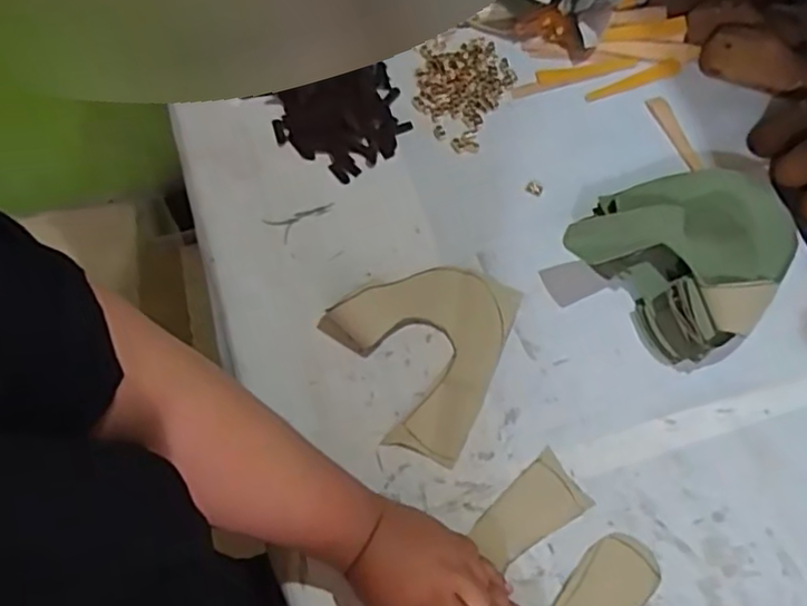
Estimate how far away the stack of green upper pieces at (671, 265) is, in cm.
66.7
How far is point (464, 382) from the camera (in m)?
0.617
